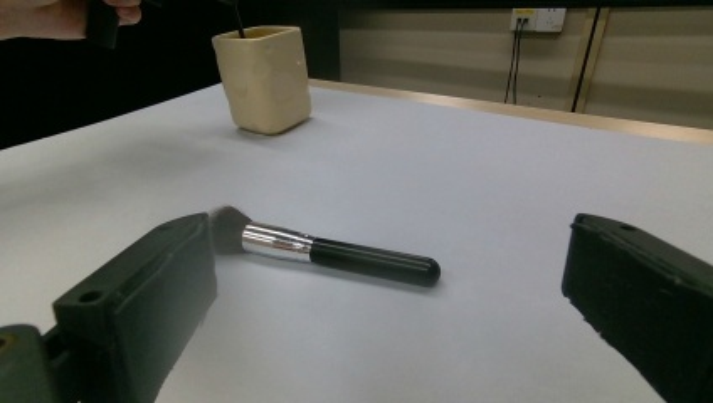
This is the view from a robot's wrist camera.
Edge to edge, the cup at column 261, row 57 spans 9.5 centimetres.
The longest side of the handle at column 412, row 269 is approximately 7.9 centimetres.
The makeup brush at column 241, row 235 lies at roughly 24.7 centimetres from the camera.
The camera depth at the handle at column 412, row 269 is 21.3 centimetres.
